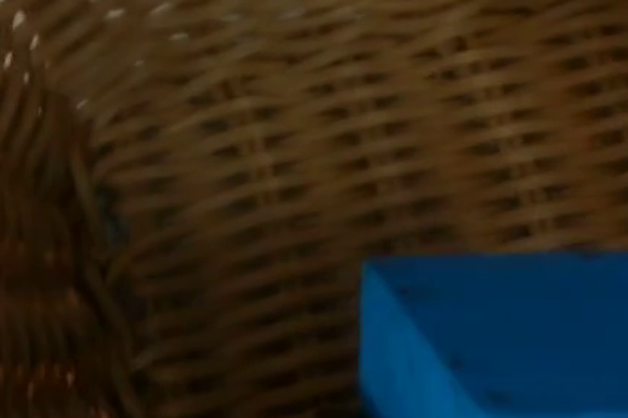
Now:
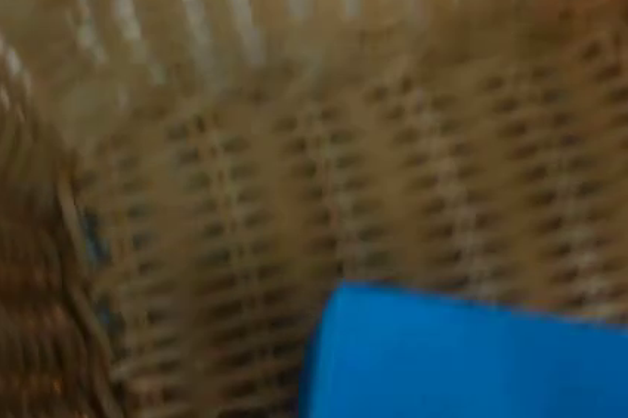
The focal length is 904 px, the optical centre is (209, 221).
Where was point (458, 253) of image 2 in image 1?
[526, 226]
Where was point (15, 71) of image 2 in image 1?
[19, 29]
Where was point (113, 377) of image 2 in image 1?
[133, 367]
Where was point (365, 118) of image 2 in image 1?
[414, 81]
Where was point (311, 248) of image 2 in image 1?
[353, 226]
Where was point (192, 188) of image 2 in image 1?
[220, 160]
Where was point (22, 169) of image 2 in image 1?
[30, 138]
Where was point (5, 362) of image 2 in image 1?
[6, 351]
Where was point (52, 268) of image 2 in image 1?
[65, 248]
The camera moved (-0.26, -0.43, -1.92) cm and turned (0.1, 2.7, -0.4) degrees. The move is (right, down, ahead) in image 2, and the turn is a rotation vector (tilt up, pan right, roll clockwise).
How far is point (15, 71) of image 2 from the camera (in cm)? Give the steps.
Same point in image 1: (19, 29)
Lens distortion: small
Corrected for the turn = (19, 29) rotated by (-0.1, -2.7, 0.4) degrees = (-25, 27)
Disparity in y = 27 - 71 = -44 px
Pixels from centre = 27 - 221 = -194 px
Depth = (focal length × move down - pixels from centre × move ahead) / disparity = (904 × (-0.43) - (-194) × (-1.92)) / (-44) = (-388.72 - 372.48) / (-44) = -761.2 / (-44) = 17.3 cm
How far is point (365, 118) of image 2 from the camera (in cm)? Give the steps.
Same point in image 1: (414, 81)
Lens distortion: small
Corrected for the turn = (414, 81) rotated by (-0.1, -2.7, 0.4) degrees = (371, 85)
Disparity in y = 85 - 118 = -33 px
Pixels from centre = 85 - 221 = -136 px
Depth = (focal length × move down - pixels from centre × move ahead) / disparity = (904 × (-0.43) - (-136) × (-1.92)) / (-33) = (-388.72 - 261.12) / (-33) = -649.84 / (-33) = 19.7 cm
